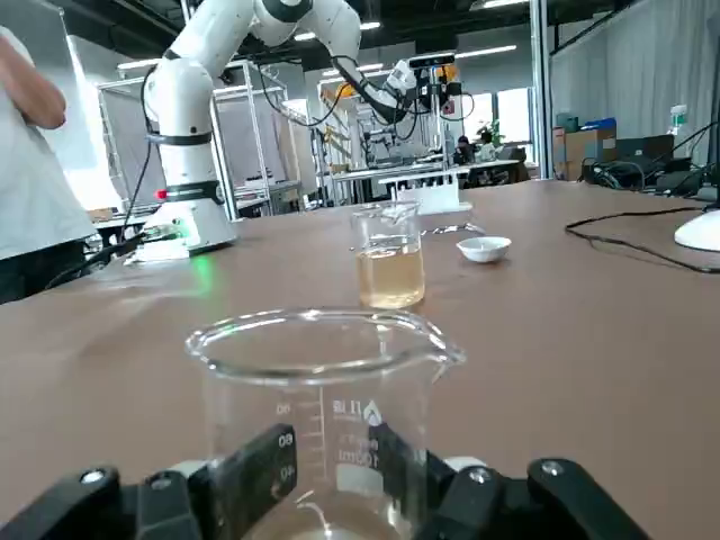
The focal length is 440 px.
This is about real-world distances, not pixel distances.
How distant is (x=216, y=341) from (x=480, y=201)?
1.104 meters

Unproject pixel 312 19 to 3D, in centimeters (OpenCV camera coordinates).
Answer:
(-10.9, -55.9, 95.9)

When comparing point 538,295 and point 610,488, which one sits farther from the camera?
point 538,295

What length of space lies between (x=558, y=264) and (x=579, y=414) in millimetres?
314

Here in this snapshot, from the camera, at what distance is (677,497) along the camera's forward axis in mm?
176

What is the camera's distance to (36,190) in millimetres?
1092

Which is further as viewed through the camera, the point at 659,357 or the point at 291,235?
the point at 291,235

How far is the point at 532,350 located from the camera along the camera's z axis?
31.7 centimetres

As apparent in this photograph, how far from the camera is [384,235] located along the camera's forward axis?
1.412 feet

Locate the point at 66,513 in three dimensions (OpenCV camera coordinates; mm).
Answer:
(-59, 48, 87)

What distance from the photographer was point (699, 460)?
193mm

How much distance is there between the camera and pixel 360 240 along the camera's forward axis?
441 mm

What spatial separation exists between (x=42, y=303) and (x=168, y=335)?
0.376 meters

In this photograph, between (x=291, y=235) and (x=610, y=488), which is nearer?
(x=610, y=488)

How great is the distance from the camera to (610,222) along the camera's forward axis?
705 mm

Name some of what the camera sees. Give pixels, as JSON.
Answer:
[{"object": "empty clear glass beaker", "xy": [327, 406]}]

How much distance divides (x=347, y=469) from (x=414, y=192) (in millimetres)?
1017

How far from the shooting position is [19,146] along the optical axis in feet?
3.498
